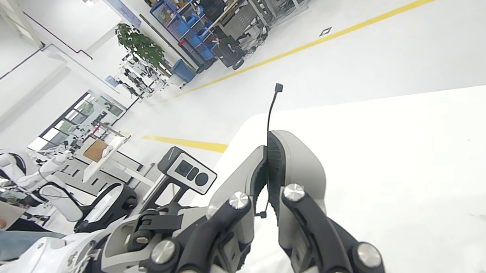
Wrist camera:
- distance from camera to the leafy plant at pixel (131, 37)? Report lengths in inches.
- Depth: 180.4 inches.
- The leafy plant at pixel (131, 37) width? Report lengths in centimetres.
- 54.0 centimetres
